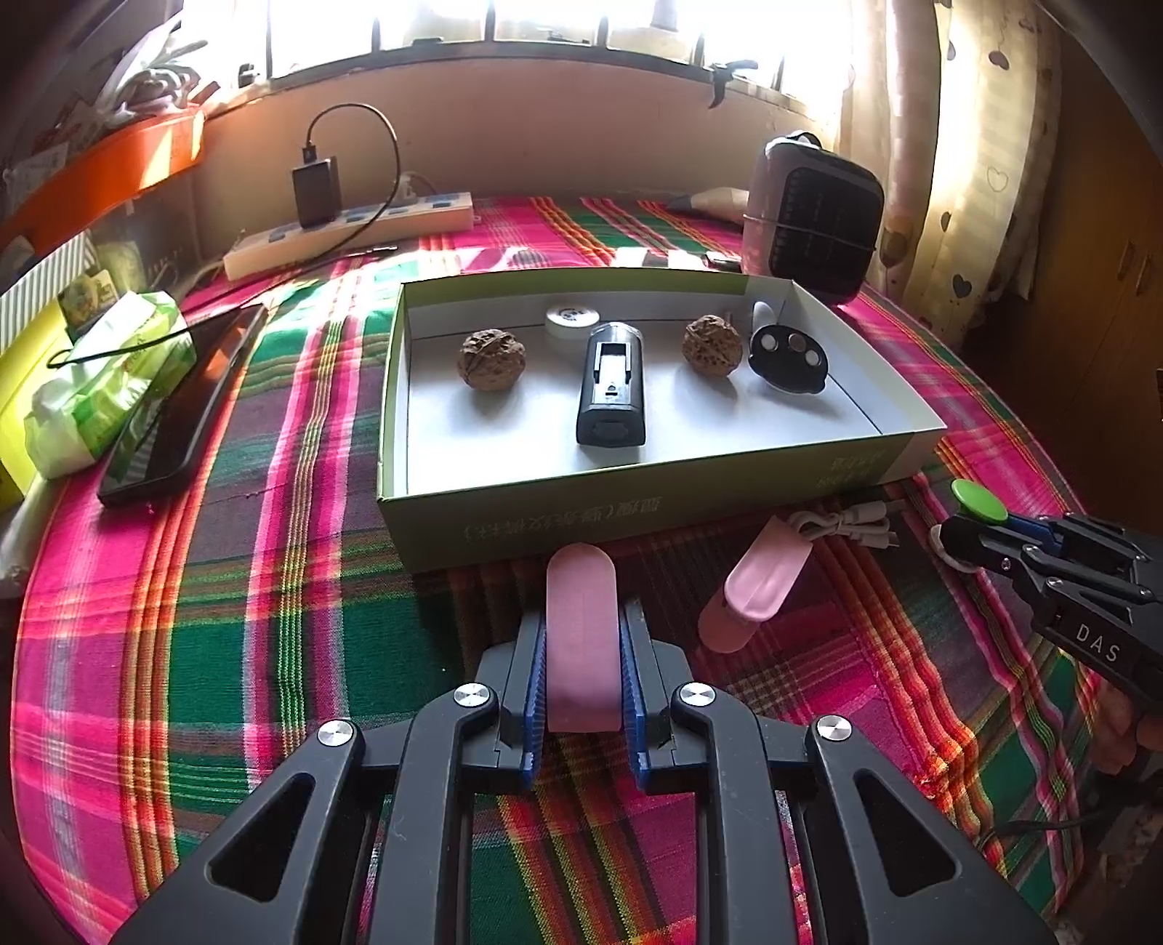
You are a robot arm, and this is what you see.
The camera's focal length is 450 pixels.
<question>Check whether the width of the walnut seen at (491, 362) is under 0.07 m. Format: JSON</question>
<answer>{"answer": true}</answer>
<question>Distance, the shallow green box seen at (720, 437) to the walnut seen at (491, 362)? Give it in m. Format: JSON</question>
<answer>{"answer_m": 0.103}</answer>
